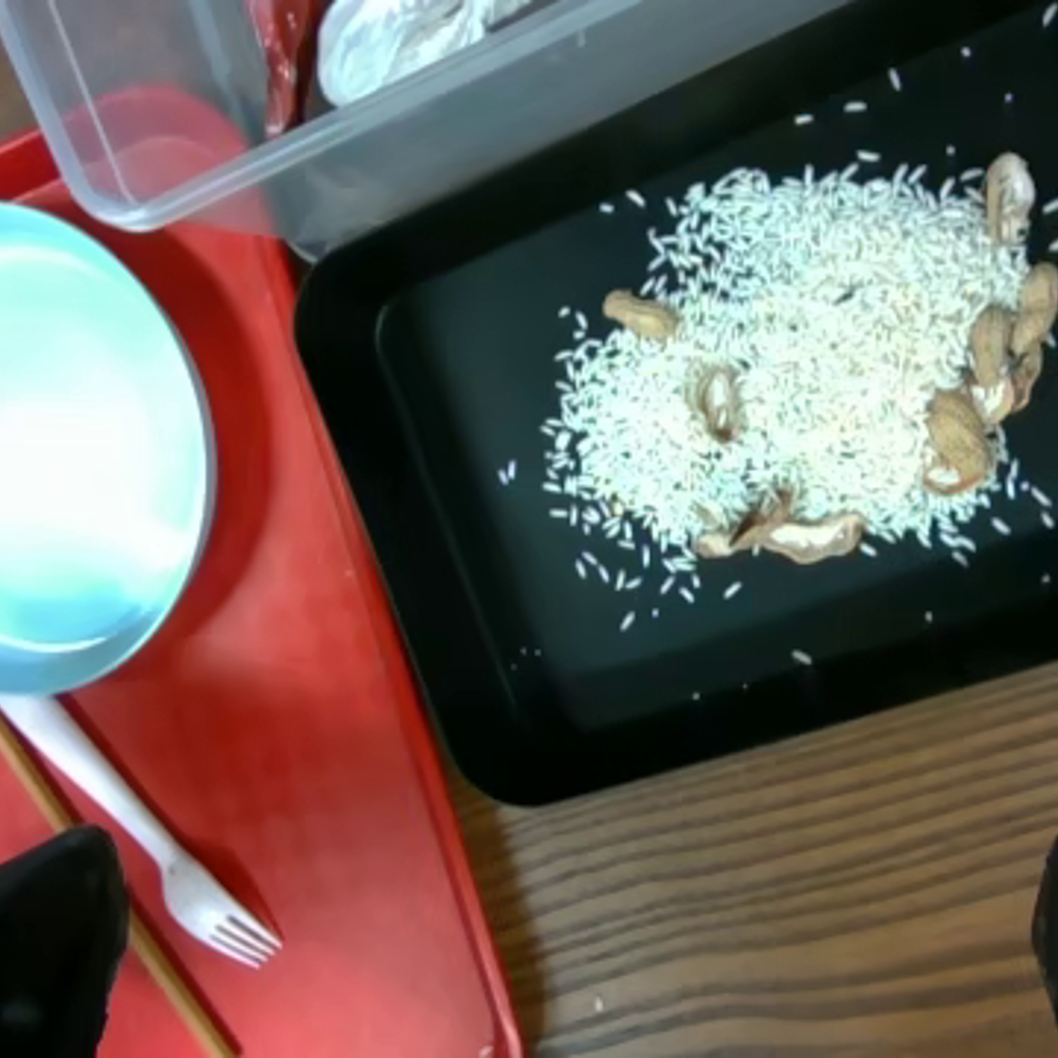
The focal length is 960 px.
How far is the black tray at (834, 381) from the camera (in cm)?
27.6
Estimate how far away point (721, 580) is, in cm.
31.5
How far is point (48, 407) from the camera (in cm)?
36.3
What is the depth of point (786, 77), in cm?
27.5
